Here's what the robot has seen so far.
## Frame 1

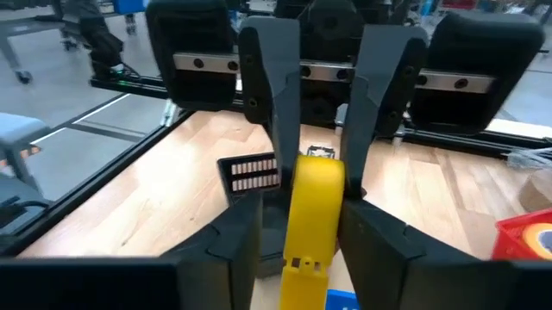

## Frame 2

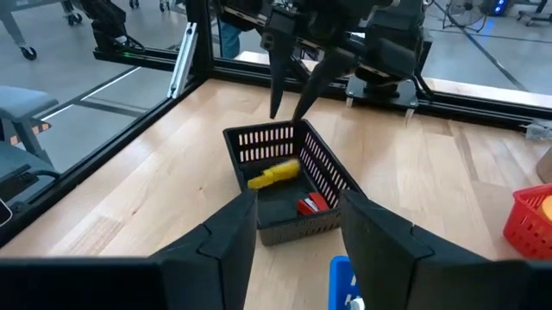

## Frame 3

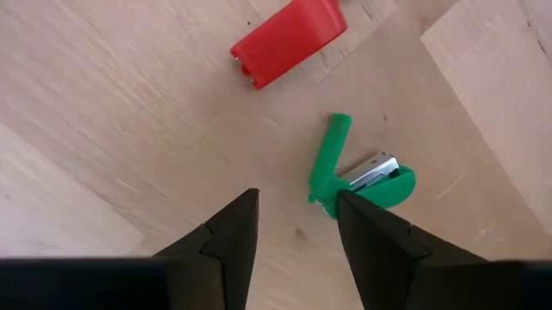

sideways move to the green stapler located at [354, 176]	20 mm right
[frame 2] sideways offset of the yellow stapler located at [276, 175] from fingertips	10 mm left
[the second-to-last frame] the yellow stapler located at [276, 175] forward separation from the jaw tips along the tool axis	212 mm
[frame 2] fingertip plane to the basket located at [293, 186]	210 mm
